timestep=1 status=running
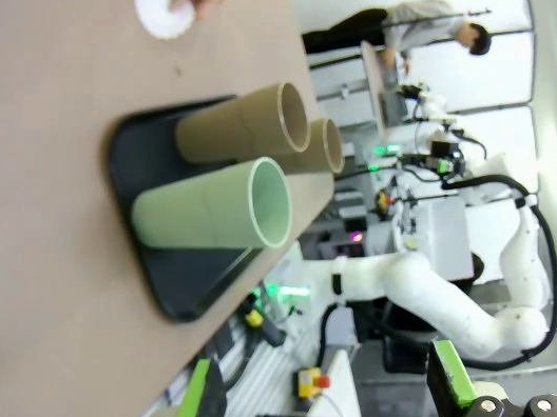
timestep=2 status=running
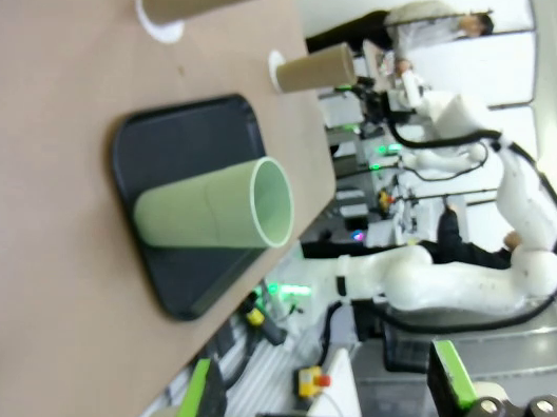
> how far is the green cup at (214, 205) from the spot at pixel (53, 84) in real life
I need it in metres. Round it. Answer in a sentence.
My estimate is 0.21 metres.
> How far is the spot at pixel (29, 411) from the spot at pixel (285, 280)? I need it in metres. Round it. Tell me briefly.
About 0.79 metres.
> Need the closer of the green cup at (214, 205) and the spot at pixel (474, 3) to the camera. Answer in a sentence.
The green cup at (214, 205) is closer.
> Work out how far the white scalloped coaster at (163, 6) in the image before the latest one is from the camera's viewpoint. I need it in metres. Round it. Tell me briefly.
0.48 metres.
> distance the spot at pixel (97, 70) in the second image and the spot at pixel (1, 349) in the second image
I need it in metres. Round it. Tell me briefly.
0.30 metres or so.
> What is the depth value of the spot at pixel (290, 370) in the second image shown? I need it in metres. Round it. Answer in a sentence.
I'd say 1.03 metres.
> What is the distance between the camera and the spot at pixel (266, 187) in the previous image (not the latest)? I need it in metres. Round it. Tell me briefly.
Around 0.40 metres.
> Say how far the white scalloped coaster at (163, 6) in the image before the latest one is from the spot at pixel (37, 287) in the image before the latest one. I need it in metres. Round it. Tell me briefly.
~0.40 metres
